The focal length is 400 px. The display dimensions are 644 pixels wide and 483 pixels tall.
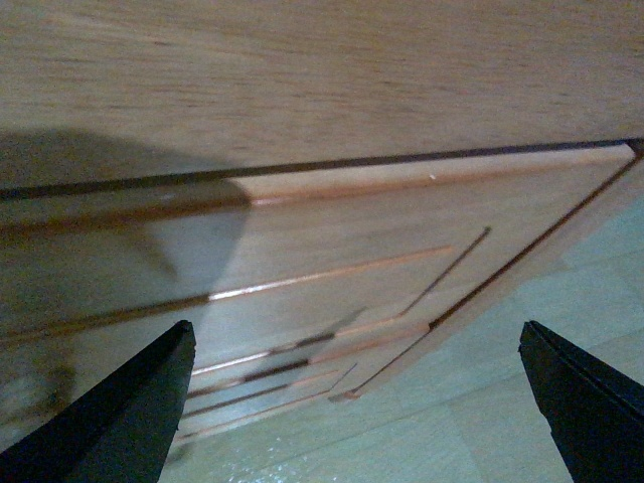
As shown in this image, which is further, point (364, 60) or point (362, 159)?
point (362, 159)

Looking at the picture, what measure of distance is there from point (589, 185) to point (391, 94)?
0.109m

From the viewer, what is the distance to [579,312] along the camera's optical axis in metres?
0.667

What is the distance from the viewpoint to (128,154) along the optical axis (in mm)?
71

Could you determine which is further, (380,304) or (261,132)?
(380,304)

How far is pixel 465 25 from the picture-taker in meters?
0.074

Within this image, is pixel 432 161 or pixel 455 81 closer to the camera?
pixel 455 81

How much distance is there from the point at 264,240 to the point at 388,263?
58mm

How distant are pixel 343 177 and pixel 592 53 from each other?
0.066 m

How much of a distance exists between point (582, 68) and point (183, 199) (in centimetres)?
9.9

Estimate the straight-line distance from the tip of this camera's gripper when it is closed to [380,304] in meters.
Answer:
0.088

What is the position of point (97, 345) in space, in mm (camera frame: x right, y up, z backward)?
(-69, -30, -122)

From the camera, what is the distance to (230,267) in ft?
0.357

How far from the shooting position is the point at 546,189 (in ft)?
0.448

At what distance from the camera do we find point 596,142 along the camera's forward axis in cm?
13.4

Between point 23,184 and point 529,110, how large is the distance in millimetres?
114

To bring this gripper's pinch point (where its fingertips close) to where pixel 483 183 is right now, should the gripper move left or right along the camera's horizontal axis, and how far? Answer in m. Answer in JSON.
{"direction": "right", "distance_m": 0.039}

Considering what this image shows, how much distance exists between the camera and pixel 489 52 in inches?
3.23

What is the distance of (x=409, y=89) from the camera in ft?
0.272

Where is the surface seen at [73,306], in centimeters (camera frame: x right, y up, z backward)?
(-6.2, -1.5, -9.9)

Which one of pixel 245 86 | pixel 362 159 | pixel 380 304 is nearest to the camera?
pixel 245 86

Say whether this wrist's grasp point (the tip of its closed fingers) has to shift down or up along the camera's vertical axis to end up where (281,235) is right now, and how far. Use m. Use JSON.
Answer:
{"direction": "up", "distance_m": 0.025}

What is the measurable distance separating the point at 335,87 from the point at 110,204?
0.048m

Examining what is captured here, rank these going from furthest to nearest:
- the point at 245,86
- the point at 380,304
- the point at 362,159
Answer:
the point at 380,304, the point at 362,159, the point at 245,86

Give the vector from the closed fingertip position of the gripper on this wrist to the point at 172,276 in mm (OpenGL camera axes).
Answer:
(-46, 15, -2)

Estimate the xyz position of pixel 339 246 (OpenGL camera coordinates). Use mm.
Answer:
(5, 0, -119)

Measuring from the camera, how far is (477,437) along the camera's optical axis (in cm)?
53.2
